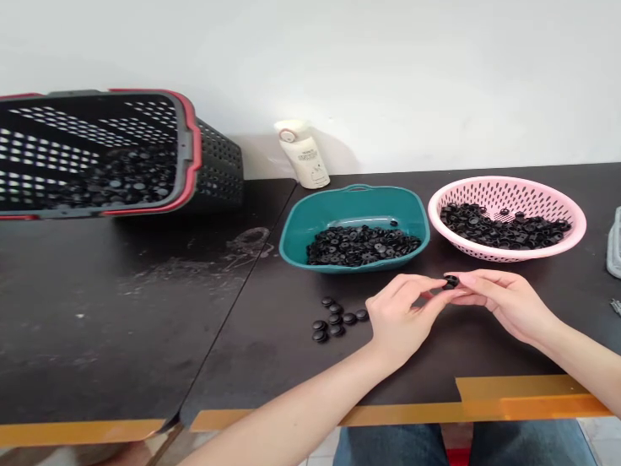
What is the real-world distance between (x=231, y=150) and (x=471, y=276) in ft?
1.819

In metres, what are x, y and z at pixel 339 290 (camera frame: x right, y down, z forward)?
(0.046, 0.120, 0.430)

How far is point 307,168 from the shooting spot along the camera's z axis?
0.598 meters

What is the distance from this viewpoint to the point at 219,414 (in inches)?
13.68

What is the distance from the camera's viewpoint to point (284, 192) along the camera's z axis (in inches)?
26.65

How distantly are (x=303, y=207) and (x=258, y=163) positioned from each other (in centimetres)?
27.1

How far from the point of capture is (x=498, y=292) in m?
0.220

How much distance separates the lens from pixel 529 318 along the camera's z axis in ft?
0.691

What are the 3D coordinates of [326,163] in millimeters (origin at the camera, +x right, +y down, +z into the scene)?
(38, -218, 650)

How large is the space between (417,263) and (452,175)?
12.34 inches

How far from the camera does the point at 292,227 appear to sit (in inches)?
17.76

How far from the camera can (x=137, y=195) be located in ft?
1.900

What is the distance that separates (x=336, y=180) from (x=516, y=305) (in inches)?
21.21

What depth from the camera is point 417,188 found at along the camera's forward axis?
620mm

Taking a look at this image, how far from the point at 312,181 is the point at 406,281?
44.1 cm

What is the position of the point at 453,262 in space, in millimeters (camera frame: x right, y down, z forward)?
(251, 73, 433)

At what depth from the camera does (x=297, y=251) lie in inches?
17.12
